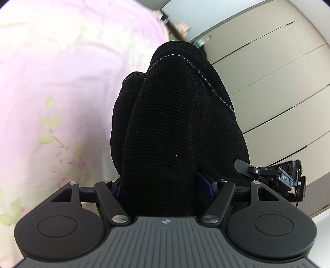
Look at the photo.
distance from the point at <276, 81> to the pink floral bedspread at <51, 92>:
177 centimetres
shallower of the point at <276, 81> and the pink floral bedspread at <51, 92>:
The pink floral bedspread at <51, 92>
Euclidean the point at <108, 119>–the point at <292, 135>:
172 centimetres
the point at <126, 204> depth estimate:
9 centimetres
